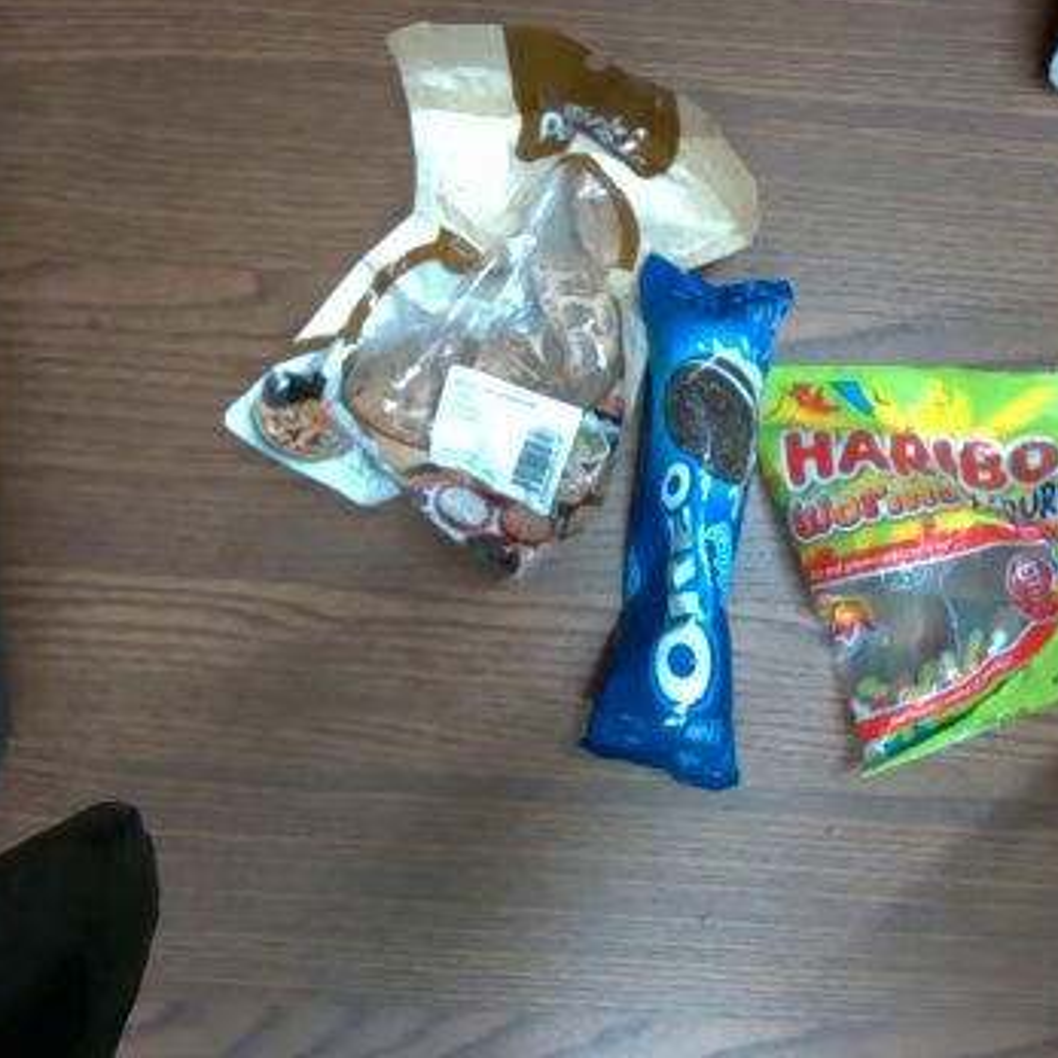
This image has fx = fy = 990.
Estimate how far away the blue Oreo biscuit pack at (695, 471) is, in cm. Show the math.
Physical size ~ 18.1 cm
Endpoints: (660, 767), (717, 289)
Size in the image = sqrt((717 - 660)**2 + (767 - 289)**2) = 481 px
Distance from the camera = focal length * physical size / size in the image = 990 * 18.1 / 481 = 37.3 cm
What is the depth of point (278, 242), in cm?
39.8
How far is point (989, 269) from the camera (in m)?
0.415
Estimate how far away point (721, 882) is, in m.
0.394
